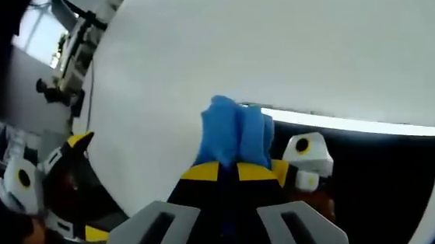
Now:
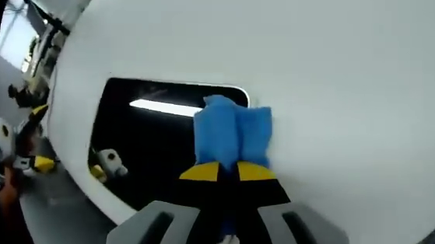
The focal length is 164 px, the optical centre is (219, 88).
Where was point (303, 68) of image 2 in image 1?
out of view
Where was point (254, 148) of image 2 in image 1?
moved
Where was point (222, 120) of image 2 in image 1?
moved
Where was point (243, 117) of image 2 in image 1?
moved
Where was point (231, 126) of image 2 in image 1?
moved
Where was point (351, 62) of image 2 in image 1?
out of view
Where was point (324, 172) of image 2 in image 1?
out of view
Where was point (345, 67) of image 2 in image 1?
out of view
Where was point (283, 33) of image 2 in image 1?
out of view
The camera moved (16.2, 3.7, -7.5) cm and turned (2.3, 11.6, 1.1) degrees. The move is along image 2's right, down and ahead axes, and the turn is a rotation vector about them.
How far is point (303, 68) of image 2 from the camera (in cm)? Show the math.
Match in image 1: out of view, so can't triangulate
Depth by eye: about 14.6 cm
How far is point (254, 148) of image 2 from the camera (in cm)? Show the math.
Match in image 1: it moved, so can't triangulate
Depth by eye: about 10.9 cm
